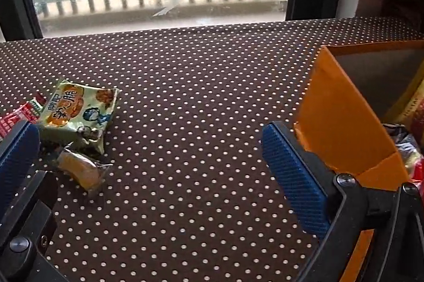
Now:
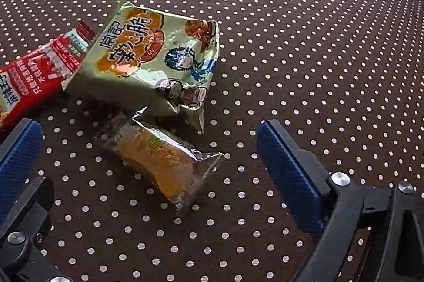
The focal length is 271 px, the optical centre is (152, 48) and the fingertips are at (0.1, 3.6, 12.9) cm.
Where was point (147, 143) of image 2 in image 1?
[72, 160]
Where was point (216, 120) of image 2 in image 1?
[115, 148]
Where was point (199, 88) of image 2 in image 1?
[99, 130]
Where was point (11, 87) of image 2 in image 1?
out of view
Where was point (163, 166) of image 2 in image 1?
[79, 170]
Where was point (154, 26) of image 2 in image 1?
[78, 95]
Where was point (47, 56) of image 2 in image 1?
[19, 116]
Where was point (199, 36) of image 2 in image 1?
[104, 100]
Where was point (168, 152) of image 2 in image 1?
[83, 164]
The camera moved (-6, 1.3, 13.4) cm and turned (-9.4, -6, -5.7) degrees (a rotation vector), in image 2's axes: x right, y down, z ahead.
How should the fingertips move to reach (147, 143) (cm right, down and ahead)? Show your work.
In image 1: (72, 160)
Lens distortion: too large to triangulate
Estimated depth ≈ 14.0 cm
Right of the camera ≈ -0.3 cm
Down from the camera ≈ 5.1 cm
From the fingertips = (right, down, depth) - fingertips = (-0.3, 5.1, 14.0) - (0.1, 3.6, 12.9) = (-0.4, 1.5, 1.1) cm
If I closed now, would that point be between the fingertips? maybe
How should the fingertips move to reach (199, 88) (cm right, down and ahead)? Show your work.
In image 1: (99, 130)
Lens distortion: too large to triangulate
Estimated depth ≈ 15.8 cm
Right of the camera = (x - centre x) · depth / focal length = (199 - 152) · 15.8 / 271 = 2.7 cm
Down from the camera = (y - centre y) · depth / focal length = (88 - 48) · 15.8 / 271 = 2.3 cm
From the fingertips = (right, down, depth) - fingertips = (2.7, 2.3, 15.8) - (0.1, 3.6, 12.9) = (2.6, -1.3, 2.9) cm
If I closed now, would that point be between the fingertips? no
